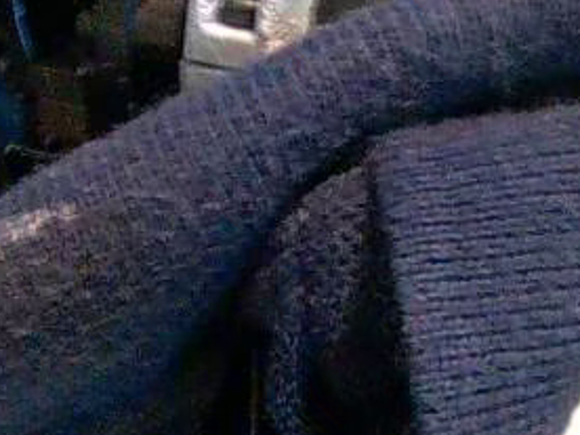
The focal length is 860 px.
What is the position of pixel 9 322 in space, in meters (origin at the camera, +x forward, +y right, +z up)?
(0.066, -0.022, -0.008)

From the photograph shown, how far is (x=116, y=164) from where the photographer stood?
6.8 centimetres

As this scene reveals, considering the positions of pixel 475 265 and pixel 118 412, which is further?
pixel 118 412

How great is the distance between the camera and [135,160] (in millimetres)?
67

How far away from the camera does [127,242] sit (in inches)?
2.61

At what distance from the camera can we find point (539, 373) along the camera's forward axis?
6.1 cm

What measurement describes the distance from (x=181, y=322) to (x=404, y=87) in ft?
0.088

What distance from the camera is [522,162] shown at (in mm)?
61

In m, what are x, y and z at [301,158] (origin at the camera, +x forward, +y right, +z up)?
(0.066, 0.001, 0.005)

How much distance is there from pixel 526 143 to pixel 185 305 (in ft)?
0.098

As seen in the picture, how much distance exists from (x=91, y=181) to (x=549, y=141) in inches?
1.38

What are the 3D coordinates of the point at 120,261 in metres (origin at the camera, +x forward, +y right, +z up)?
(0.067, -0.013, -0.003)

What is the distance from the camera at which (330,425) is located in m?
0.069

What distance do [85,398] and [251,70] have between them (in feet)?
0.106

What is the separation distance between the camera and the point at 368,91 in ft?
0.216

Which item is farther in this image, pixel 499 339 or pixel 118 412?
pixel 118 412

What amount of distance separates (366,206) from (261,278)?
0.039 ft

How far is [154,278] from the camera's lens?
0.222 feet

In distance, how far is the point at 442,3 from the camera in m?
0.067
